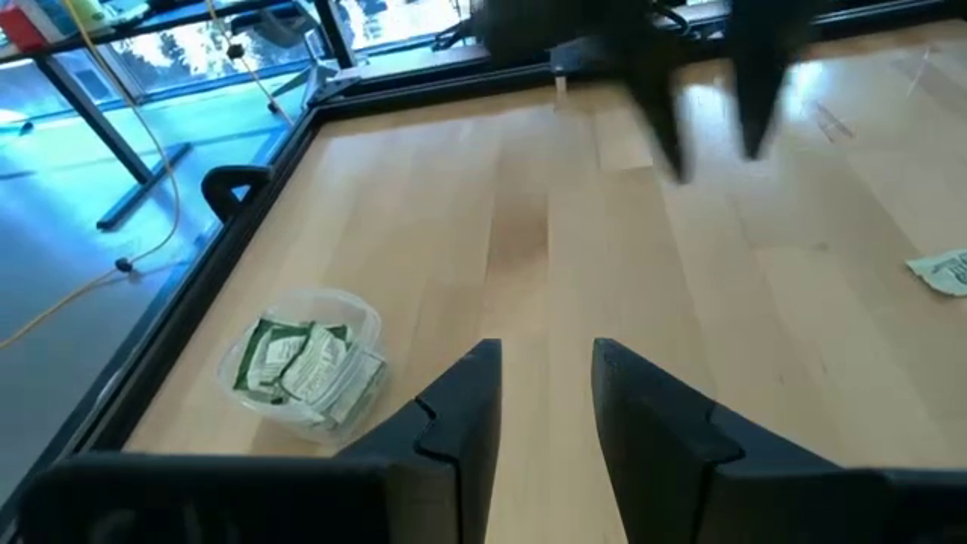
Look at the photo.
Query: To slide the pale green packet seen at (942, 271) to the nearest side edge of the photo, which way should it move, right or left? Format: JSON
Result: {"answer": "right"}
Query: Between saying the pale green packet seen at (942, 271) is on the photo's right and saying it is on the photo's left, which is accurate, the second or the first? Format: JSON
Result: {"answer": "the first"}
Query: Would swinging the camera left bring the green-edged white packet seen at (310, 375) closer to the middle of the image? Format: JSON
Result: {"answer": "yes"}
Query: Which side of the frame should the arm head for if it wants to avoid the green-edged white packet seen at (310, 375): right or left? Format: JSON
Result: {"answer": "right"}
